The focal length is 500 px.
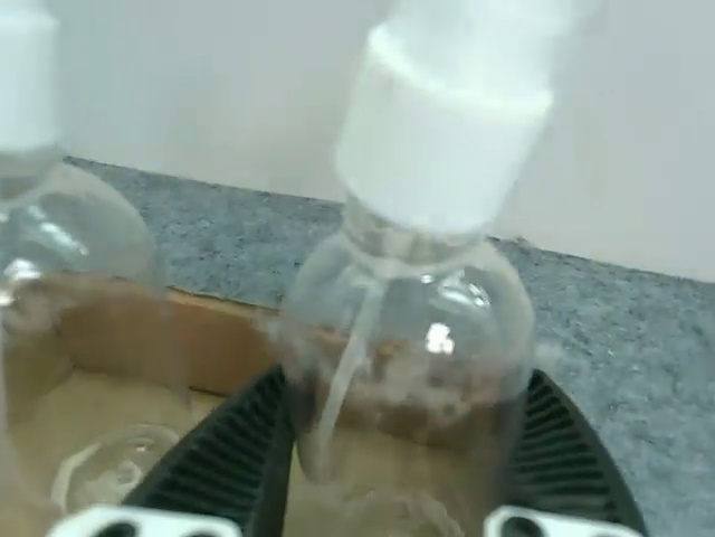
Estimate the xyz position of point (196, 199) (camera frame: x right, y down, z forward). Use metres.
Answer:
(-0.086, -0.034, 0.249)

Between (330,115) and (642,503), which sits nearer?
(642,503)

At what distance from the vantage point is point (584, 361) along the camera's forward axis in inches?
7.58

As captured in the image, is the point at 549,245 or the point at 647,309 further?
the point at 549,245

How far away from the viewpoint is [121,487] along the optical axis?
0.141 metres

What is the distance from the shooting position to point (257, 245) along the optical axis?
0.226 m

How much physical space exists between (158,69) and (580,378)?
22.2cm

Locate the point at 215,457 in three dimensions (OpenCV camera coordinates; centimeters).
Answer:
(-2.7, 3.3, 8.8)

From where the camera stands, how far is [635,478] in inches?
6.24

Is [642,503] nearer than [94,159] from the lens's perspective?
Yes

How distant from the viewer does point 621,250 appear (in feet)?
0.775

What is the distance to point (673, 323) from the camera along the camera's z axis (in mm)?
212

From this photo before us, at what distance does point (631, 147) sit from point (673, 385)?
9.5 cm

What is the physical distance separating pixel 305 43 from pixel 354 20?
2.3 centimetres

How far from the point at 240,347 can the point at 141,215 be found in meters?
0.121

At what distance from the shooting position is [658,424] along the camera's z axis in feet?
0.572

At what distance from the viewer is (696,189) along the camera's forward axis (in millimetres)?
213
